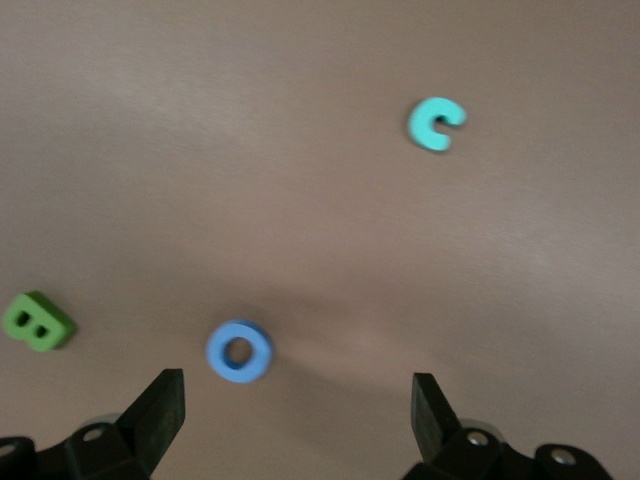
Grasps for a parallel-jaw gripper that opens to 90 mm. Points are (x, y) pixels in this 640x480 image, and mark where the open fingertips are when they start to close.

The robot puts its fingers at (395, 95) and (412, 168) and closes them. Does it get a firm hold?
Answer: No

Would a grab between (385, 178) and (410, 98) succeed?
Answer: No

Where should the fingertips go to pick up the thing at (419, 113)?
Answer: [[406, 88], [458, 162]]

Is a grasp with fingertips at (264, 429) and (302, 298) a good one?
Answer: No

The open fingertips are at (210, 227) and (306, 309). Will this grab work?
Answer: No

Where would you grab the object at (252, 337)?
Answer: [[198, 323], [284, 373]]

